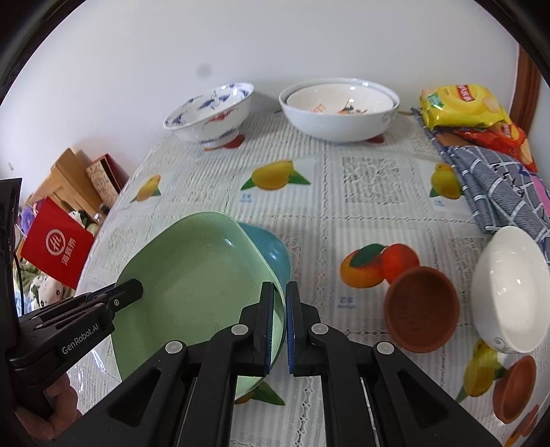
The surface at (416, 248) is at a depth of 18.8 cm.
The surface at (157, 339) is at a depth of 14.5 cm.
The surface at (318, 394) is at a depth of 13.6 cm.
